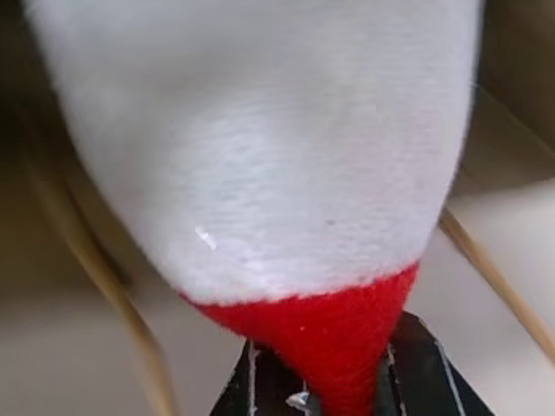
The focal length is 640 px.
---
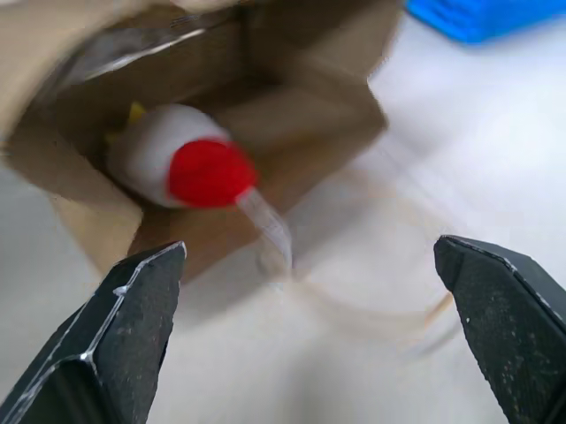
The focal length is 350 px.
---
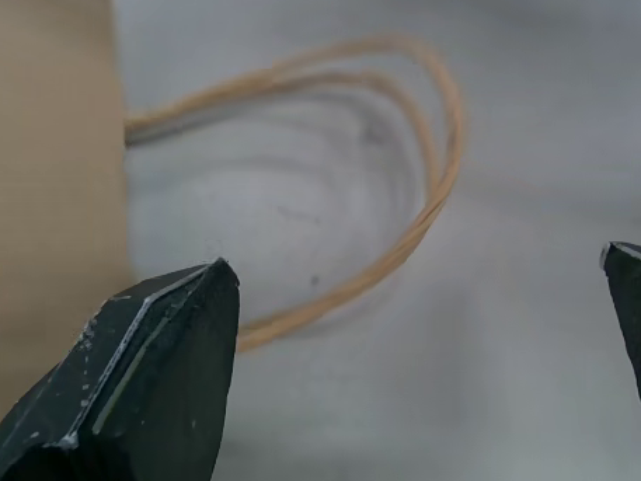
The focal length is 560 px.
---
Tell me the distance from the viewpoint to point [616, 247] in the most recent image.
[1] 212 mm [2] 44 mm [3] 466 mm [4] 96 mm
4

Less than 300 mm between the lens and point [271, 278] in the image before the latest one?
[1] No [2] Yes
2

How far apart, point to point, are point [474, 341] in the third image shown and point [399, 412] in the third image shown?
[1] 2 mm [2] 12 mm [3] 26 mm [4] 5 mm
3

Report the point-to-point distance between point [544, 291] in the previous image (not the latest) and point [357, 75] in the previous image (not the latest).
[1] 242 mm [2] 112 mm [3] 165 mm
3

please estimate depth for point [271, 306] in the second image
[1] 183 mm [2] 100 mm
1

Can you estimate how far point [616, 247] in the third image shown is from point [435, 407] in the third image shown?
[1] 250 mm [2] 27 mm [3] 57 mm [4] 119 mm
3

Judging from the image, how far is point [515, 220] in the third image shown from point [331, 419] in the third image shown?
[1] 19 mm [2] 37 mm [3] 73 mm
3

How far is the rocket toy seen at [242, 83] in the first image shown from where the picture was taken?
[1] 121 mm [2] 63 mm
2

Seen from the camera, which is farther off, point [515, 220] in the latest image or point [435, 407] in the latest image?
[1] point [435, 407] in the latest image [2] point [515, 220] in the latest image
2

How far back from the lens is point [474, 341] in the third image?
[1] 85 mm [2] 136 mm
2

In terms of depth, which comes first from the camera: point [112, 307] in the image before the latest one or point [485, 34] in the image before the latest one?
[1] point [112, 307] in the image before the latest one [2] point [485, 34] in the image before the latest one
1

